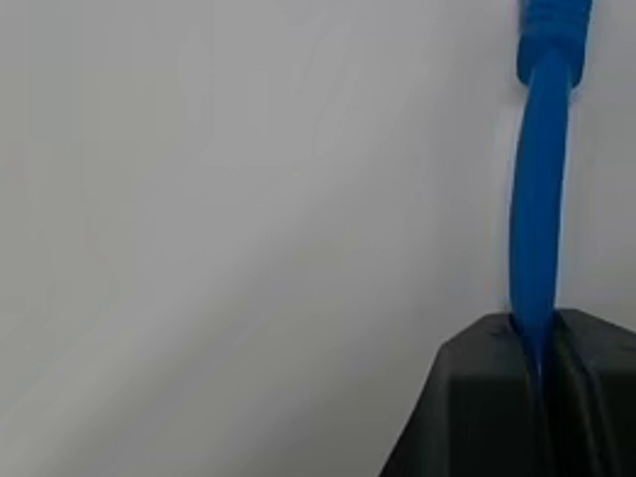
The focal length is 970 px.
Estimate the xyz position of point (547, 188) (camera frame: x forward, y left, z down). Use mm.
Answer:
(101, -24, -5)

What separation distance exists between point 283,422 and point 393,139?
1.60 inches

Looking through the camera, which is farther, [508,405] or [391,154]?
[391,154]

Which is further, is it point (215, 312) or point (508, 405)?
point (215, 312)

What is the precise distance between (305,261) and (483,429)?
0.05 m

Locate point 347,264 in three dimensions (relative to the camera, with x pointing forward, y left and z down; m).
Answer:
(0.120, -0.004, 0.003)

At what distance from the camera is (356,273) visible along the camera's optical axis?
0.12m

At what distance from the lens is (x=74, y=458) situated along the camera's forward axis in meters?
0.11

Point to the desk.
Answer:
(32, 161)

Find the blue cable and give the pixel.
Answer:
(537, 176)

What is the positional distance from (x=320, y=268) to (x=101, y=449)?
0.03 metres

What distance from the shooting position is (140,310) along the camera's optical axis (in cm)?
12.2

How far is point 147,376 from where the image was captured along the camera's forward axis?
117mm

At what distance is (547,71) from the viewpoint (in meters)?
0.12

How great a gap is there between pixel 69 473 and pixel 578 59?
0.08 metres

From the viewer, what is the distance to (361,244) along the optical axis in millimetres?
121

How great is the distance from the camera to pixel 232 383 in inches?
4.49

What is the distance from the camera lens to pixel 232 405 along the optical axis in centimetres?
11.3
